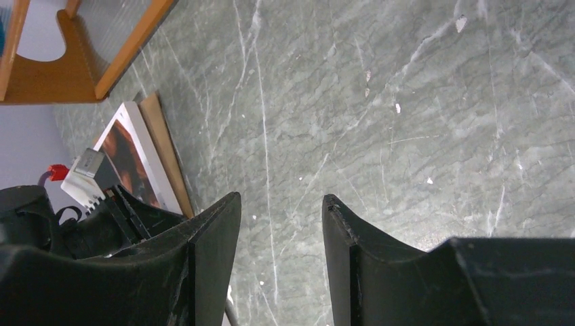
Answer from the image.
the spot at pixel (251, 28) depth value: 33.3 centimetres
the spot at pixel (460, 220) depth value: 24.0 centimetres
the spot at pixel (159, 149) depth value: 48.8 centimetres
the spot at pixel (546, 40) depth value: 19.0 centimetres
